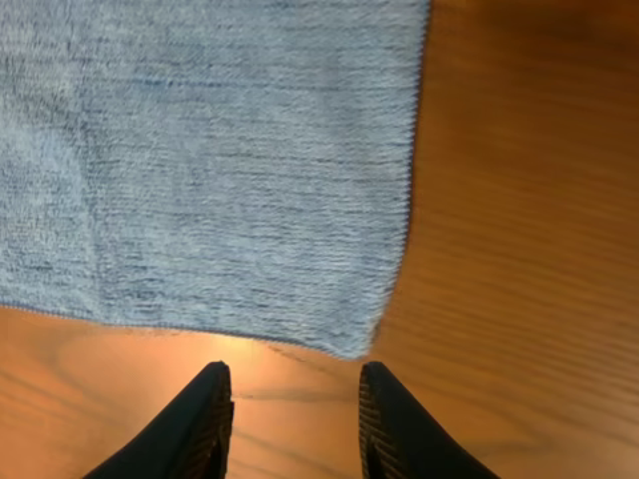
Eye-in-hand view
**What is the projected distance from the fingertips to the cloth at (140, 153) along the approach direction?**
0.123 meters

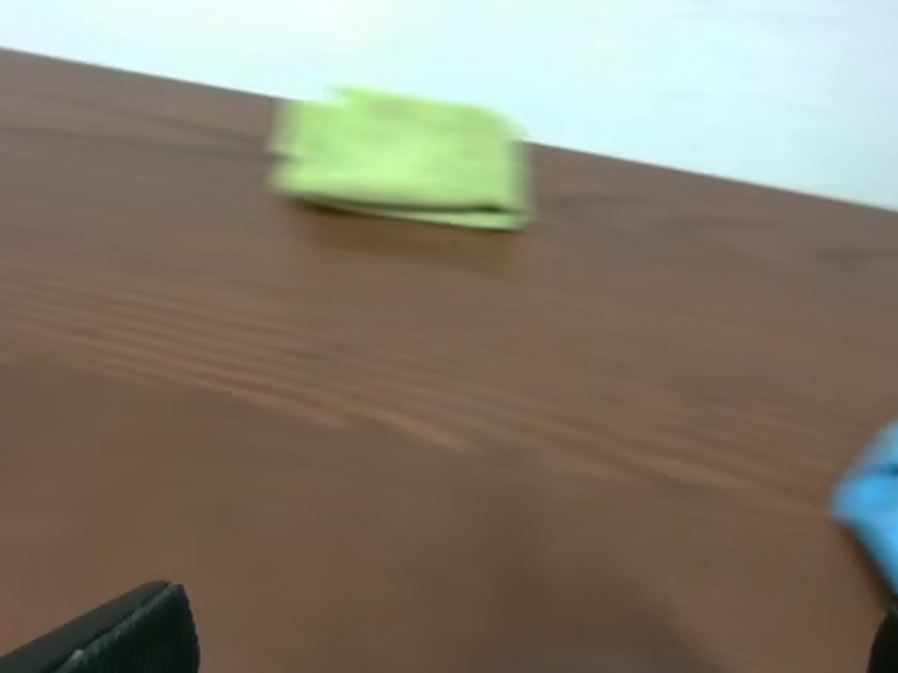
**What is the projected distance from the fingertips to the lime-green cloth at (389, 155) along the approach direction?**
0.408 meters

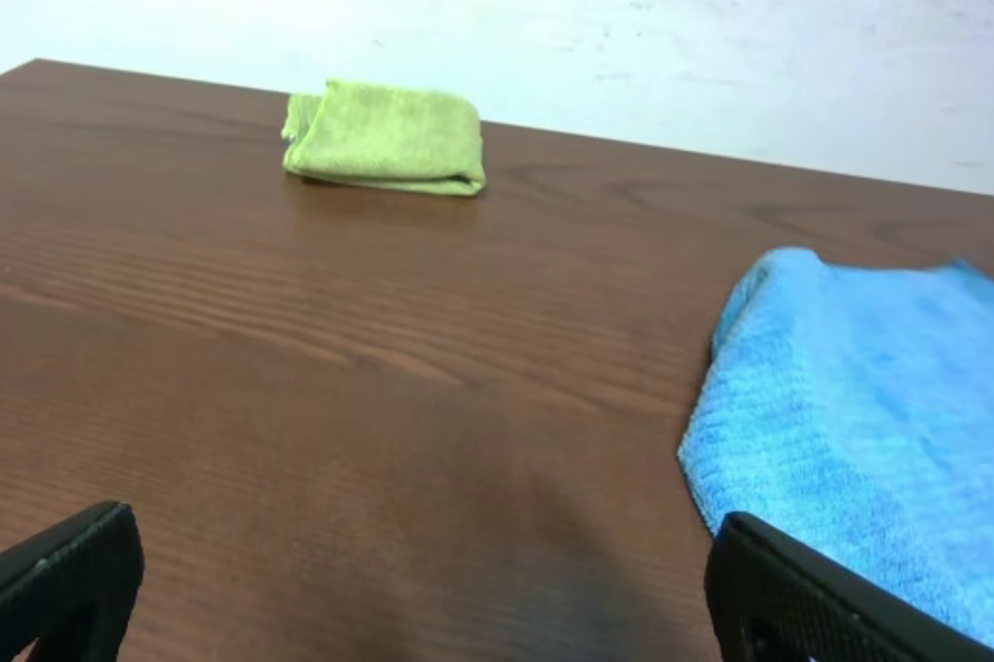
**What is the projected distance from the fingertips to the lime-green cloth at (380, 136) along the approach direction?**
0.416 meters

